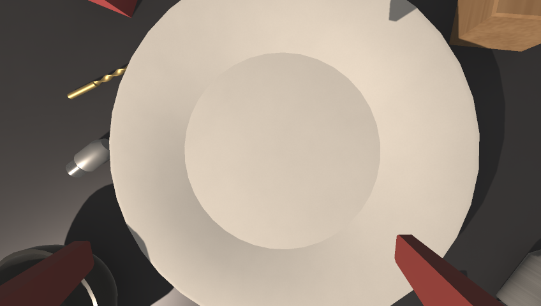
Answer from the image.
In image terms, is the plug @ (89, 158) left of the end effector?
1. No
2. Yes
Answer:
2
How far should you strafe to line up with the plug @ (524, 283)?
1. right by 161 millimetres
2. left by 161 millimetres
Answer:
1
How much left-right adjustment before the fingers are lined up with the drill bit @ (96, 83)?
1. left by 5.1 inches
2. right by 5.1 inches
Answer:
1
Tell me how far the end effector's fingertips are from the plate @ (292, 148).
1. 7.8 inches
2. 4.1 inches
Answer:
2
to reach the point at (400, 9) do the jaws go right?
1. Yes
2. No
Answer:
1
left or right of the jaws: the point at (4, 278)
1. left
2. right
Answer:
1
